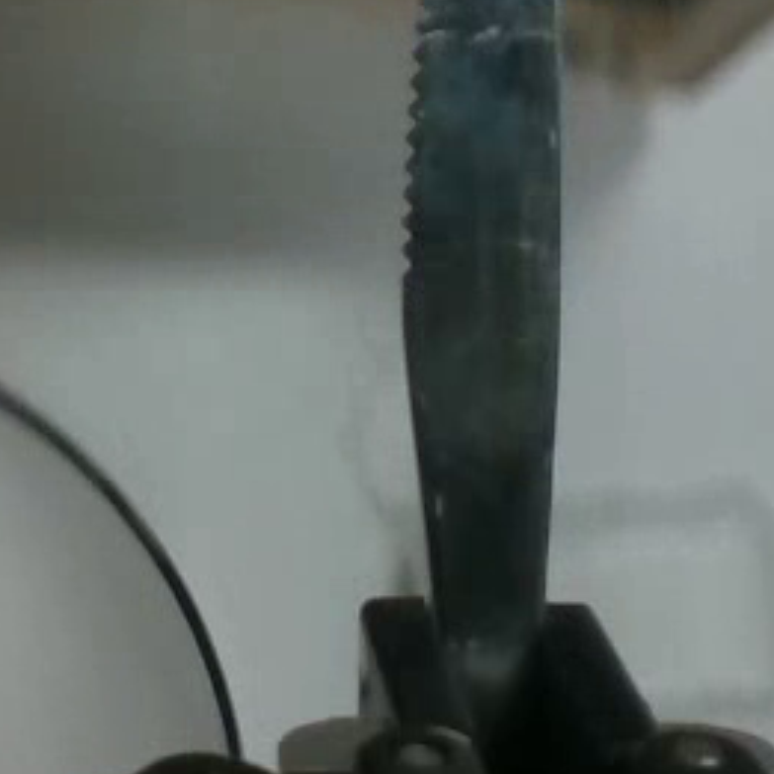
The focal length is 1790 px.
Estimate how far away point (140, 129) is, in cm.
37.1
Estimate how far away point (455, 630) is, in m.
0.174
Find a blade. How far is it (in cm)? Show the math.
Position in the image: (487, 111)
Edge pixels: (409, 203), (557, 206)
Size in pixels = √((557 - 409)² + (206 - 203)²) = 148 px
Actual size ≈ 1.4 cm
Distance from the camera = focal length · actual size / size in pixels = 1790 · 1.4 / 148 = 16.9 cm
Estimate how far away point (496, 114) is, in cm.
17.1
